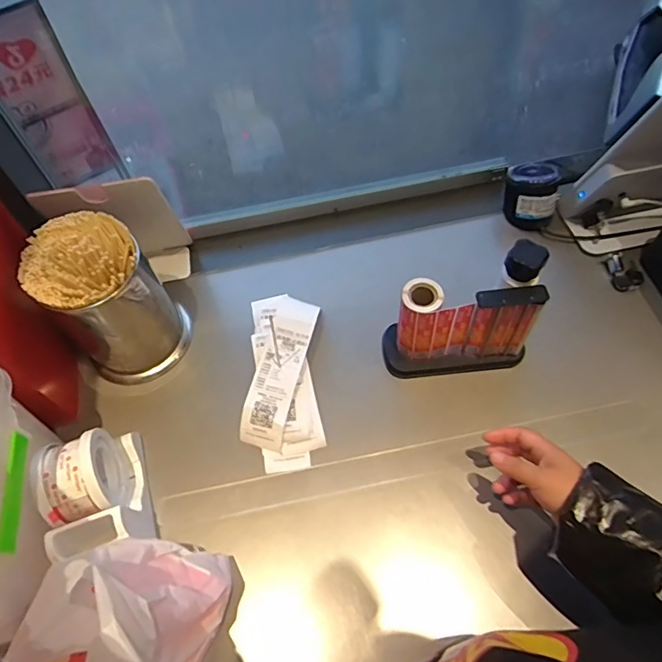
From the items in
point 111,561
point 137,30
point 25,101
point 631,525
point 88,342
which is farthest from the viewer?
point 137,30

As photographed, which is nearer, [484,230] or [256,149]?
[484,230]

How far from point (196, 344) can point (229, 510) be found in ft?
0.807

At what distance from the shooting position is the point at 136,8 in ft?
7.143

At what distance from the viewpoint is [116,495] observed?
21.47 inches

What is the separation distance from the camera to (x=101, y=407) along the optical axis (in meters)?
0.644

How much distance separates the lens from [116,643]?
338mm

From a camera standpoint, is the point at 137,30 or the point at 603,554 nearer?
the point at 603,554

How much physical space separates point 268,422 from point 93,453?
0.192 metres

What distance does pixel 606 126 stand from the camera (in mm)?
2185

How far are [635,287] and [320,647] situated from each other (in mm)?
606

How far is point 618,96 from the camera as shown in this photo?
84.25 inches

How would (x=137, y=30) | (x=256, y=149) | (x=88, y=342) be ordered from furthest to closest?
(x=137, y=30) > (x=256, y=149) > (x=88, y=342)

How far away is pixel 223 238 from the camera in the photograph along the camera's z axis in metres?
0.780

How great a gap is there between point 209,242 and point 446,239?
0.385m

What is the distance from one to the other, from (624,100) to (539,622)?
7.478 feet

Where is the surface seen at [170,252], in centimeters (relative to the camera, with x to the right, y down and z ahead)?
(-25.4, -12.4, 77.0)

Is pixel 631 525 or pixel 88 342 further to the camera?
pixel 88 342

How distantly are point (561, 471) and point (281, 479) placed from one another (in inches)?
11.95

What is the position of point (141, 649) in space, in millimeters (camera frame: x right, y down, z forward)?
(-143, 240, 366)

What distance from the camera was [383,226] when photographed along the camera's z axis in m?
0.803

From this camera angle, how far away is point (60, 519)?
1.630 feet

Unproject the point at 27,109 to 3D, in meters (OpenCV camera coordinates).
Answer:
(-1.161, -0.846, 1.857)
